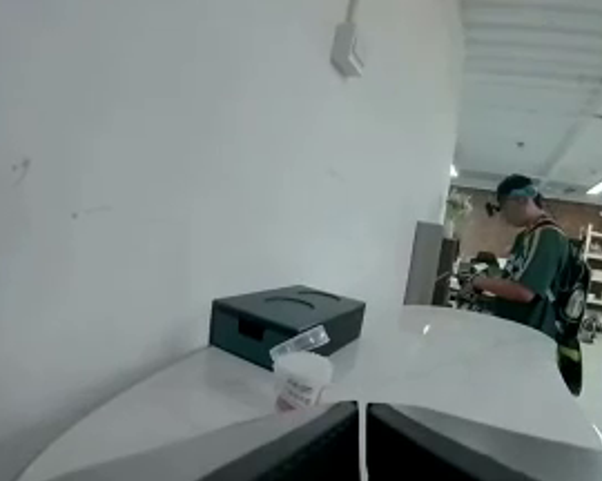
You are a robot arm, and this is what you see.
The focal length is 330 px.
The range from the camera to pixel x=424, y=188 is 1.568 meters.
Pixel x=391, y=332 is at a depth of 0.663 meters.
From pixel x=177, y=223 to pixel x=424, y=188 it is 1.399 meters.
